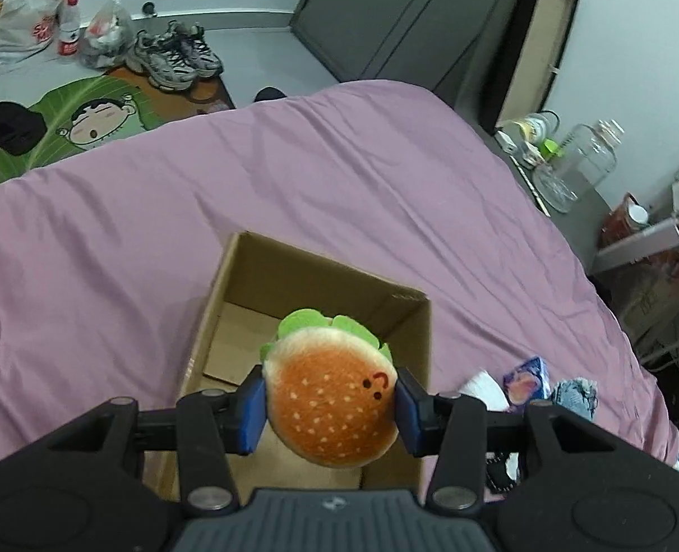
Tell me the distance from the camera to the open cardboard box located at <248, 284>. 32.3 cm.
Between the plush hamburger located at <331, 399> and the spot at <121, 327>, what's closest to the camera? The plush hamburger located at <331, 399>.
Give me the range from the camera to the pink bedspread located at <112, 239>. 32.4 cm.
